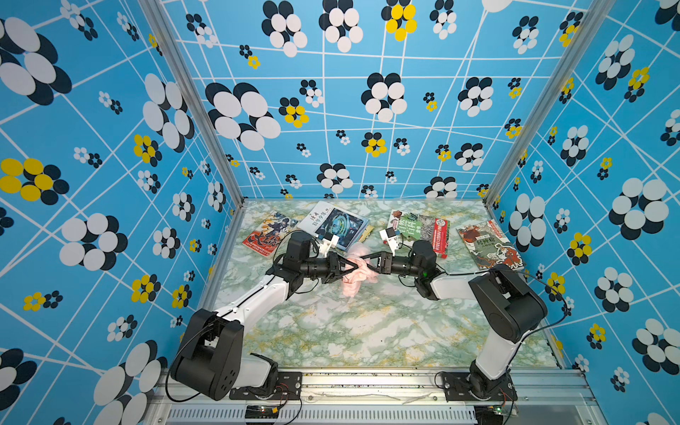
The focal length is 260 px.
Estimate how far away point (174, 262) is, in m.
0.825
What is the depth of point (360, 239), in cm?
107.7
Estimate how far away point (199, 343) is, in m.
0.468
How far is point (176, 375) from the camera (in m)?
0.433
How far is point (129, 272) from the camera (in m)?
0.648
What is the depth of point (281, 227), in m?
1.101
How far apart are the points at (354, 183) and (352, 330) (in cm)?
63.9
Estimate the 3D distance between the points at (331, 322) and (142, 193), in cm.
66.6
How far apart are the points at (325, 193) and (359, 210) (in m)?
0.187
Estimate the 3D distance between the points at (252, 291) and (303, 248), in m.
0.174
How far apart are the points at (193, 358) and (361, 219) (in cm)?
79.4
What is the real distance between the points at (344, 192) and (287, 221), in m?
0.307
